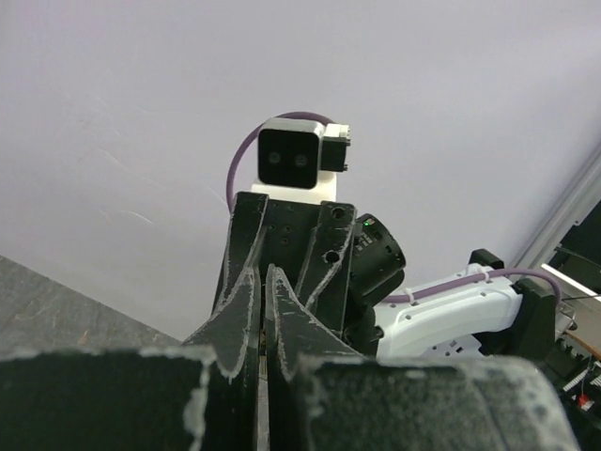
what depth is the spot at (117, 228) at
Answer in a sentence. The distance between the camera and the spot at (117, 228) comes out to 72.7 centimeters.
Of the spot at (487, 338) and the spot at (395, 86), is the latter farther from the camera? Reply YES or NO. YES.
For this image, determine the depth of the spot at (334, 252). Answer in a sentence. The camera is separated from the spot at (334, 252) by 22.7 centimeters.
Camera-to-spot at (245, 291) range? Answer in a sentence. Relative to the camera, the spot at (245, 291) sits at a depth of 11.5 centimeters.
